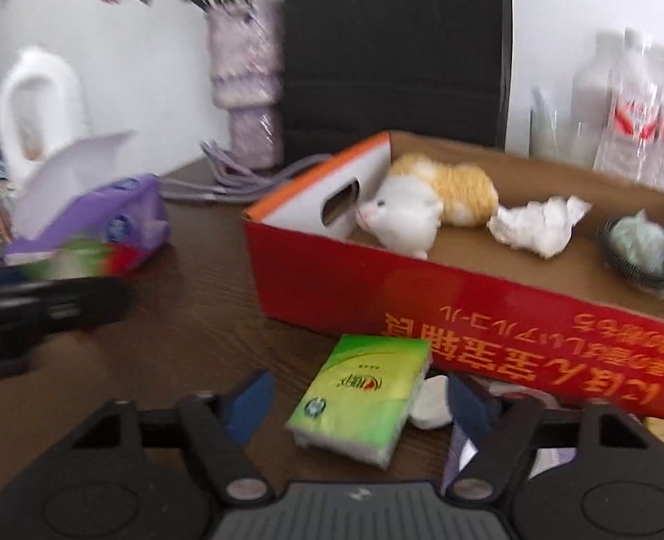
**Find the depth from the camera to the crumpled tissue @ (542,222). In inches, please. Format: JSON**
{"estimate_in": 11.1}

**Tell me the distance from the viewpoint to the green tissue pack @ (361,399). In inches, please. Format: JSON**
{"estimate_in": 6.4}

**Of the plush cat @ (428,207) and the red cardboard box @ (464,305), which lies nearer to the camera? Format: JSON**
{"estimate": "red cardboard box"}

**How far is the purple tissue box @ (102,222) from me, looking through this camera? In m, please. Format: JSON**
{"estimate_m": 0.263}

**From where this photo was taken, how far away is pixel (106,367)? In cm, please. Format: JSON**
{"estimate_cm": 21.8}

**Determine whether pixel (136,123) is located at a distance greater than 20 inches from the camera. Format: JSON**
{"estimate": true}

